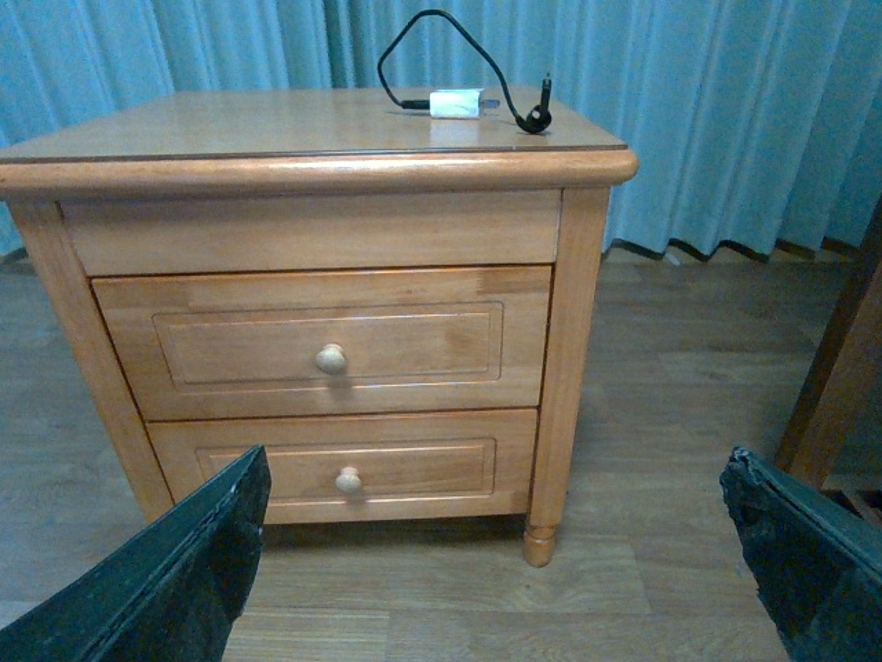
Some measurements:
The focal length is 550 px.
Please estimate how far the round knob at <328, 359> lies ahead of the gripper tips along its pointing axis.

about 32.5 centimeters

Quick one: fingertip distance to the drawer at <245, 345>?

about 42.5 centimeters

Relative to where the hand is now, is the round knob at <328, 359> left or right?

left

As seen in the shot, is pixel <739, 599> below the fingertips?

yes

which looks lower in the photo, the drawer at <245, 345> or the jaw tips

the jaw tips

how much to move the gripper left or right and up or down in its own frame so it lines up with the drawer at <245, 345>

left: 18.2 centimeters, then down: 17.9 centimeters

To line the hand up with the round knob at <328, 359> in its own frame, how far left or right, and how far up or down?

left: 10.7 centimeters, then down: 18.4 centimeters

